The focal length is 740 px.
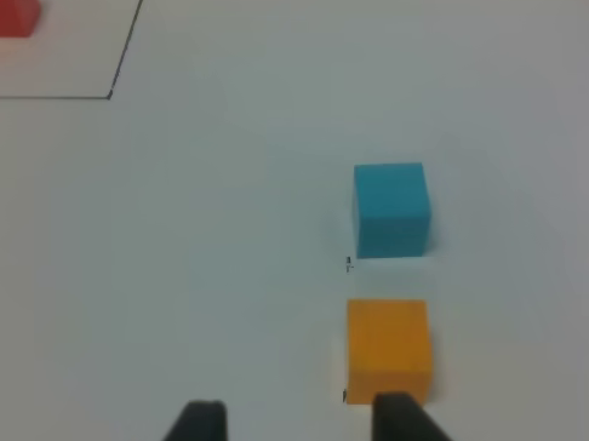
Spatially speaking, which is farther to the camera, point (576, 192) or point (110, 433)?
point (576, 192)

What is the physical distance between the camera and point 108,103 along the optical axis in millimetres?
540

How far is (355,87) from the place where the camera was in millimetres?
547

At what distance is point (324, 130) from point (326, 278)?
5.01 inches

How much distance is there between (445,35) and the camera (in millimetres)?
585

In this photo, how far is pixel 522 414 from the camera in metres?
0.379

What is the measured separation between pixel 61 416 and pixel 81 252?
0.357 feet

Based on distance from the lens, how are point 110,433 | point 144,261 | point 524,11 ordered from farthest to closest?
point 524,11, point 144,261, point 110,433

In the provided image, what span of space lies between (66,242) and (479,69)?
321 millimetres

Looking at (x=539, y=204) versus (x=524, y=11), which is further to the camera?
(x=524, y=11)

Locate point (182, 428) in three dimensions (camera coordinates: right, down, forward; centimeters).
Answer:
(-1.6, 3.0, 10.4)

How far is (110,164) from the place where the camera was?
500 mm

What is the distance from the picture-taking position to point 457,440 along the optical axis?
370mm

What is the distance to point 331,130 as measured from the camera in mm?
518

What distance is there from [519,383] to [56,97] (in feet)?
1.230

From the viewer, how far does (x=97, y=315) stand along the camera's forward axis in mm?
420

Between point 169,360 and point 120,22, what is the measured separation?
321 millimetres

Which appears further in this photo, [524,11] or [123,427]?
[524,11]

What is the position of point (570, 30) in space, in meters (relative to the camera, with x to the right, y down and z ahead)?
(0.211, -0.145, 0.586)

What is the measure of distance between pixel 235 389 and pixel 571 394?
0.174m

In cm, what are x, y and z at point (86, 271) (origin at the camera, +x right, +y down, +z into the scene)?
(-12.5, 3.1, 44.0)

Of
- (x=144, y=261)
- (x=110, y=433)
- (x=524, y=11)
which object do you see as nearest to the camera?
(x=110, y=433)

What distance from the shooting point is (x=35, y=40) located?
589 millimetres
